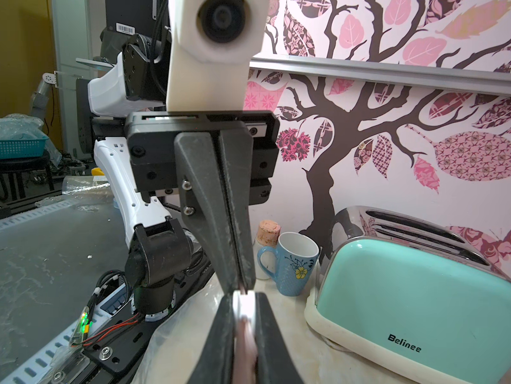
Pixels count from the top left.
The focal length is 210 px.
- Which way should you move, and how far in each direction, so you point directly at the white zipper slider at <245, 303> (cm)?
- left: 0.1 cm / up: 1.1 cm
